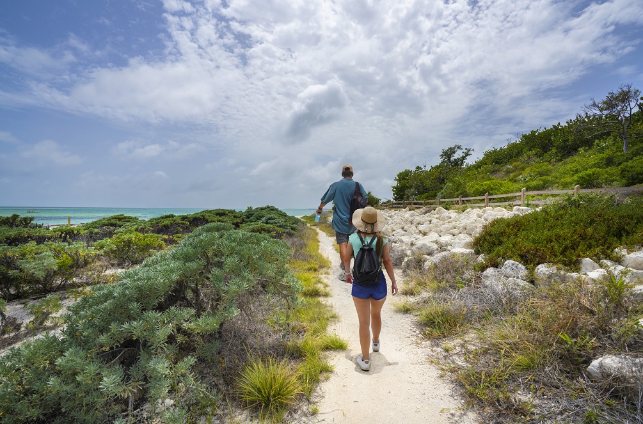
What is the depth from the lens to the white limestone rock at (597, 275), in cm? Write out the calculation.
Edges: (585, 279), (607, 272)
Physical size parallel to the image plane ≈ 26.8 cm
Size in the image = √((607 − 585)² + (279 − 272)²) = 23 px
Focal length ≈ 280 px
Distance = focal length × physical size ÷ size in the image = 280 × 26.8 ÷ 23 = 326.3 cm
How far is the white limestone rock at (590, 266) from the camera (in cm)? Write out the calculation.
Edges: (579, 267), (600, 267)
Physical size parallel to the image plane ≈ 29.3 cm
Size in the image = 600 − 579 = 21 px
Distance = focal length × physical size ÷ size in the image = 280 × 29.3 ÷ 21 = 390.7 cm
